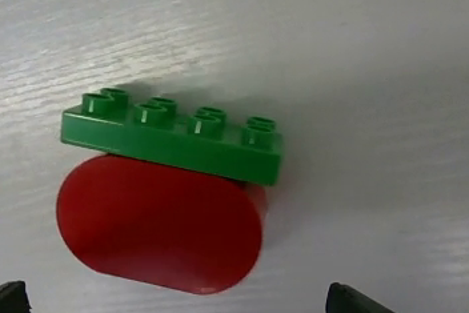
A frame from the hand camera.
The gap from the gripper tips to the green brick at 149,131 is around 4.7 cm.
